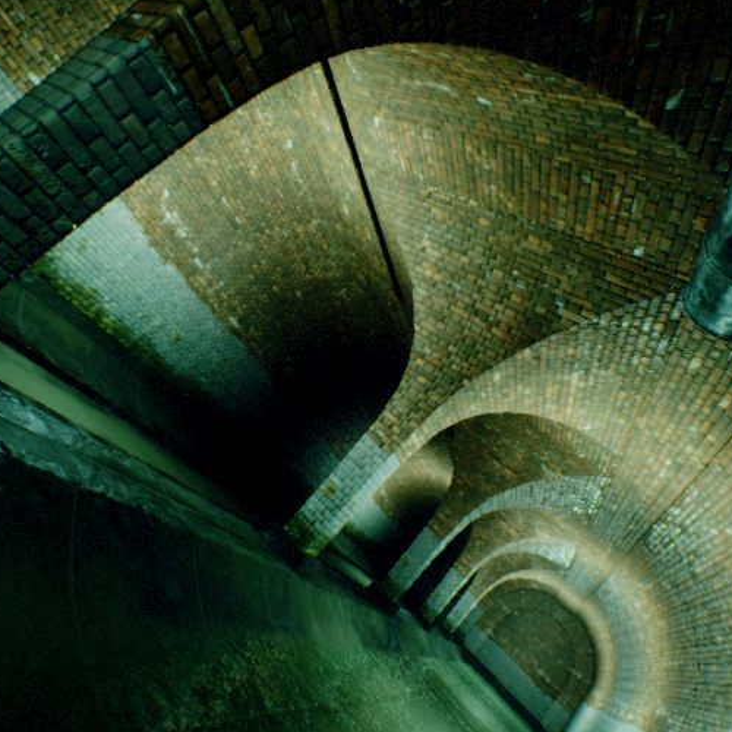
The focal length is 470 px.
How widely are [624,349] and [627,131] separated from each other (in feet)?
8.50

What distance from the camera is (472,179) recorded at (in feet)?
16.8

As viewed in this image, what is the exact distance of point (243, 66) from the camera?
7.59ft

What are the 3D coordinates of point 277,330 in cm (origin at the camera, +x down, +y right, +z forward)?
(-83, -204, 1050)

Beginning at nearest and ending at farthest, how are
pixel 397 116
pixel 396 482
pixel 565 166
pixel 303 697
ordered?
pixel 303 697
pixel 565 166
pixel 397 116
pixel 396 482

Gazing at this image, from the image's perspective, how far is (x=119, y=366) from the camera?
787 centimetres

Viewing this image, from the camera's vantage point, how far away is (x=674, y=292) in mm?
4392

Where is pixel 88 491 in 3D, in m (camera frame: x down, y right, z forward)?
(0.75, -1.68, 2.72)

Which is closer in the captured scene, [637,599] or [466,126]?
[466,126]

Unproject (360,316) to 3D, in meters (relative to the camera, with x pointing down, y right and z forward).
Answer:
(-1.13, -0.15, 10.58)

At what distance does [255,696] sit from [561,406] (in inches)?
208

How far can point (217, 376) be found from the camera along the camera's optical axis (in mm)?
10046

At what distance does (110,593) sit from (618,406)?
20.0ft

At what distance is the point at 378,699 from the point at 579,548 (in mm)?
8532

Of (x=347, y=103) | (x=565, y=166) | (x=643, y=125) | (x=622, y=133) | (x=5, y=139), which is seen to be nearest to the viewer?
(x=5, y=139)

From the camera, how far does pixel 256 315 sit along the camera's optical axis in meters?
9.88

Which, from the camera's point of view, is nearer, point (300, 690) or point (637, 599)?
point (300, 690)

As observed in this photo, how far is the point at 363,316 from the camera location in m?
10.5

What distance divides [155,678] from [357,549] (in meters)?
18.9

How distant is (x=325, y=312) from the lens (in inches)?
416

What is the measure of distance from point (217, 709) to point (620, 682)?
15765 mm

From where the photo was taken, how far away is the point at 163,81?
2.10 meters

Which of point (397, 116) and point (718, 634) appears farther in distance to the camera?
point (718, 634)
